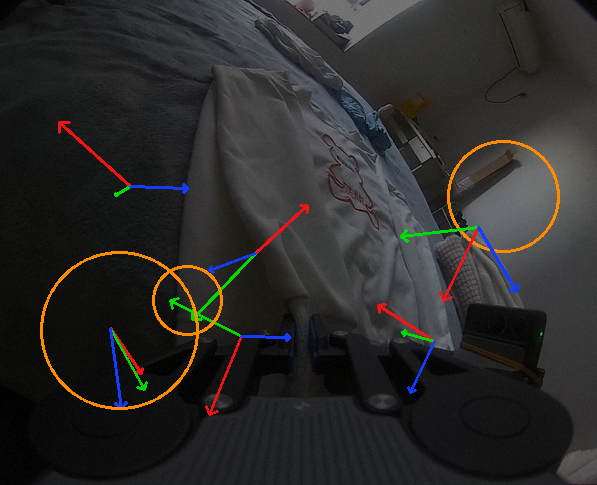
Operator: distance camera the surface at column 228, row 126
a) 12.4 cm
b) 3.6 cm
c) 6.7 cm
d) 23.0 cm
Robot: d)
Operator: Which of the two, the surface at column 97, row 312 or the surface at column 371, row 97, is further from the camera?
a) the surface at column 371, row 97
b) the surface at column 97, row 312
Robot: a)
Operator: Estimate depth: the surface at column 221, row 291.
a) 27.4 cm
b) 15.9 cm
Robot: b)
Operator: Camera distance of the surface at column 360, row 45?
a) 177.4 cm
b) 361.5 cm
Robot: a)
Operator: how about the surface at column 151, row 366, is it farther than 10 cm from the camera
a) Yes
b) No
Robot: b)
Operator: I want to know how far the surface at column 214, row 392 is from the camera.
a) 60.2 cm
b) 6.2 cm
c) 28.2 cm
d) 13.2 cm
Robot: b)
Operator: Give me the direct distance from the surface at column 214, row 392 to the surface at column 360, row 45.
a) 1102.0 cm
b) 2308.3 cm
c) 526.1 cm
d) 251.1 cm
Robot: d)
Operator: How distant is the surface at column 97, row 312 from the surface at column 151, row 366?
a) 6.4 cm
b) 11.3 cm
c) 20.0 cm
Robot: a)
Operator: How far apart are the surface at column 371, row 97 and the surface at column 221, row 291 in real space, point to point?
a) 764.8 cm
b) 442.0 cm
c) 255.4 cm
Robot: c)
